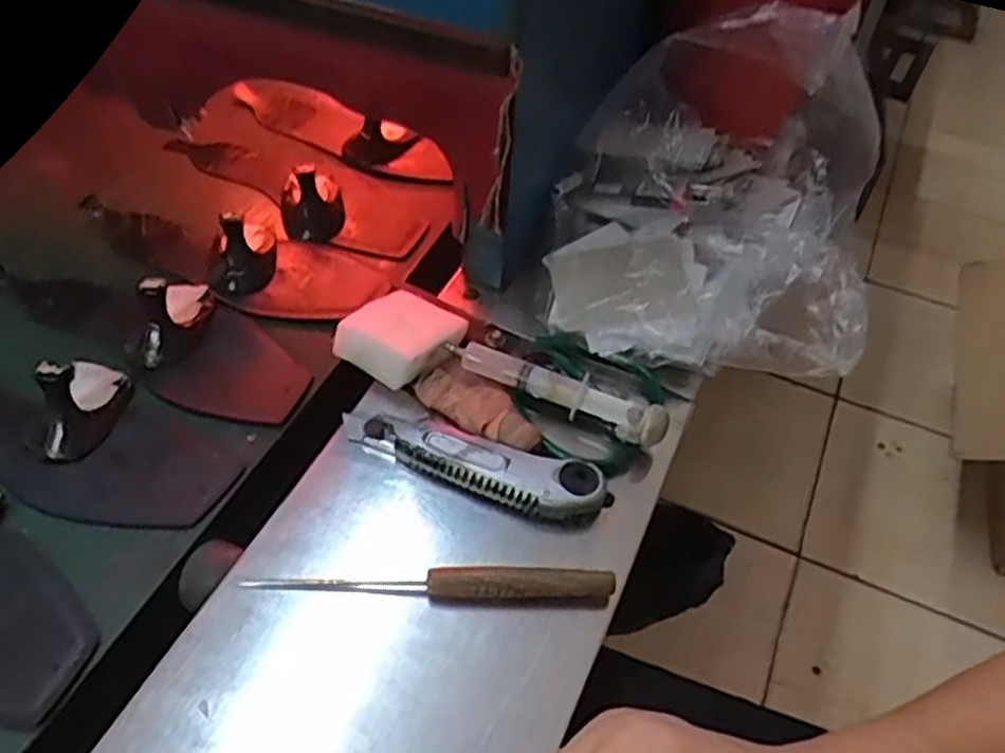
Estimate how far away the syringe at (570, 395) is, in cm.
50.7
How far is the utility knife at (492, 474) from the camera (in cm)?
47.4
